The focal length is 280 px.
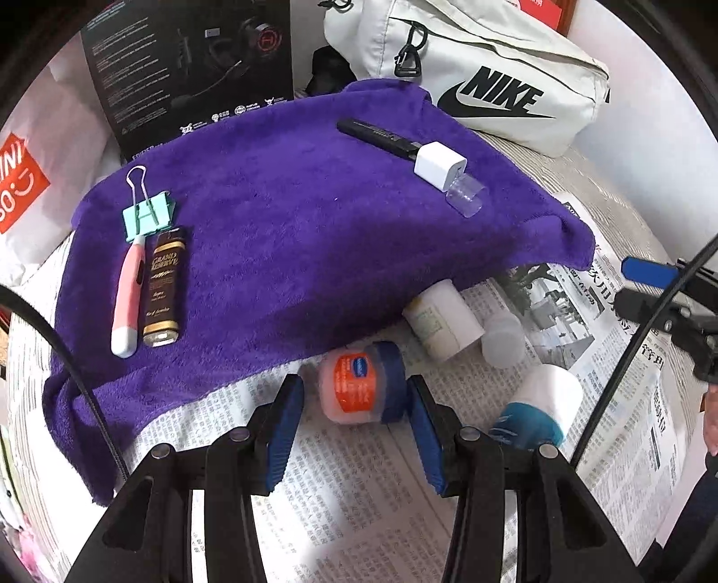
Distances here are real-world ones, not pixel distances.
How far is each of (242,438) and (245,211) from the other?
14.8 cm

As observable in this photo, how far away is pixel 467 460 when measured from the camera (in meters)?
0.065

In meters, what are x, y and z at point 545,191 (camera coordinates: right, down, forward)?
(0.136, -0.087, 0.149)

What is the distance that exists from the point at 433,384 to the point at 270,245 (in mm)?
119

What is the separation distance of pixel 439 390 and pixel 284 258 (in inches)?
4.27

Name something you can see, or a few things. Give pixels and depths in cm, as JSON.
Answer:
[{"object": "white charger", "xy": [437, 165], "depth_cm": 16.6}, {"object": "pink pen", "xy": [128, 295], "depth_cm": 12.3}, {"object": "black stick", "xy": [377, 134], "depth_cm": 19.8}, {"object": "orange label", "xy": [359, 385], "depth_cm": 10.5}, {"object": "white tube", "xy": [442, 323], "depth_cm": 11.4}, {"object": "brown tube", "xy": [162, 292], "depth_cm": 12.6}]

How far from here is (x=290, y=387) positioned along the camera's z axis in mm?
105

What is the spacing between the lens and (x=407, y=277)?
110 mm

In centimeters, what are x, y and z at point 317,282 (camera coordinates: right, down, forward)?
(-2.0, -1.6, 14.4)

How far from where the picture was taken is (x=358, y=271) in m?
0.148

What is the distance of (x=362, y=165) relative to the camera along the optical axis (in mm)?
192

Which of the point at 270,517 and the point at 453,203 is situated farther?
the point at 453,203

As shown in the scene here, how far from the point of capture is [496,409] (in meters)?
0.122

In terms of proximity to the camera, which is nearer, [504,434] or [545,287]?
[504,434]

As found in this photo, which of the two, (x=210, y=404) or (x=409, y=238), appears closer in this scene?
(x=210, y=404)

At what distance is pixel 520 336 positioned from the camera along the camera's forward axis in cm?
11.6

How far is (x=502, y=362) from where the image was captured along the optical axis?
4.67 inches

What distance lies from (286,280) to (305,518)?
12.0cm
